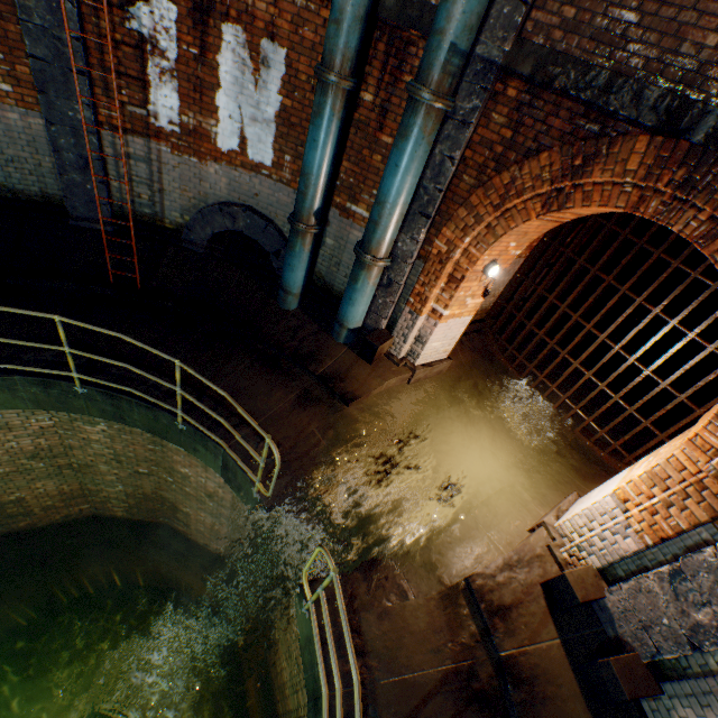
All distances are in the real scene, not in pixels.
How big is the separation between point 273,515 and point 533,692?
3.51 m

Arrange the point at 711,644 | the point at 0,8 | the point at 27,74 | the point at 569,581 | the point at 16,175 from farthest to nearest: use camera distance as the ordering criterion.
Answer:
1. the point at 16,175
2. the point at 27,74
3. the point at 0,8
4. the point at 569,581
5. the point at 711,644

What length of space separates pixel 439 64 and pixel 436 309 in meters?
3.17

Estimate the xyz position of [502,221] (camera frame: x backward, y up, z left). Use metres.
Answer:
(-4.80, 1.84, -1.91)

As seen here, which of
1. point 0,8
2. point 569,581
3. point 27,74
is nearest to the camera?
point 569,581

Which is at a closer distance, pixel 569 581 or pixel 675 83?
pixel 675 83

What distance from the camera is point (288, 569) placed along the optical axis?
551 centimetres

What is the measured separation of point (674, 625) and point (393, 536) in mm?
2976

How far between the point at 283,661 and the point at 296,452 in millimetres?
4017

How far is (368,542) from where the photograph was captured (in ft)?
15.8

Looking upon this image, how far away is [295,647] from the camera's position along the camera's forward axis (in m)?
5.41

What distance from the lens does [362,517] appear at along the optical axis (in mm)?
4996

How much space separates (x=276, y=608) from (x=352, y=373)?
4426 millimetres

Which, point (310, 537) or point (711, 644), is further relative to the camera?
point (310, 537)

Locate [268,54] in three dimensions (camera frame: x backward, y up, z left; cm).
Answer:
(-506, 430, 127)

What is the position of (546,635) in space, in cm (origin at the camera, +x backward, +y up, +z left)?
(-420, -323, -220)

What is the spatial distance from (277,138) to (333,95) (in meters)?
1.43

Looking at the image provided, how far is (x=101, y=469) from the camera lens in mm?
6855

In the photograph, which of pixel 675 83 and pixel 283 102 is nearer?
pixel 675 83

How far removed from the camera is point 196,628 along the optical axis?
11609 mm

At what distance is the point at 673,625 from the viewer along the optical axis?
3551mm

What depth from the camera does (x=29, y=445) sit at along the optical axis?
603 cm

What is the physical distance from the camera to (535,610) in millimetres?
4355
